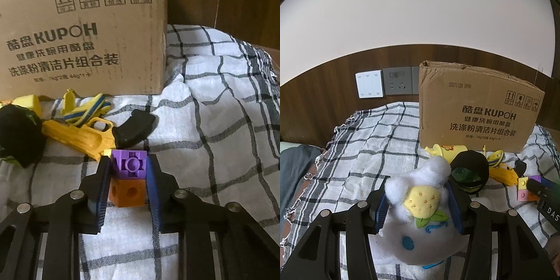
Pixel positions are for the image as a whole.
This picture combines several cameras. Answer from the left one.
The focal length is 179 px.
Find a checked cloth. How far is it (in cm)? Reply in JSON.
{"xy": [226, 118], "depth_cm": 16.8}
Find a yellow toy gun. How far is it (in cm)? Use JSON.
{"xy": [82, 136], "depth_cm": 16.8}
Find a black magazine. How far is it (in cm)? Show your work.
Pixel: (135, 130)
Edges: (126, 120), (143, 140)
Apparent span = sqrt((143 - 126)**2 + (140 - 120)**2) = 26 px
Physical span ~ 2.6 cm
Depth = focal length * physical span / apparent span = 179 * 2.6 / 26 = 17.9 cm
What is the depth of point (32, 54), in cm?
16.5
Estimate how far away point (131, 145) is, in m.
0.167
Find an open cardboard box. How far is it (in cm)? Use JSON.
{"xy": [79, 37], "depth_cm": 15.3}
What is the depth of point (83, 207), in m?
0.069
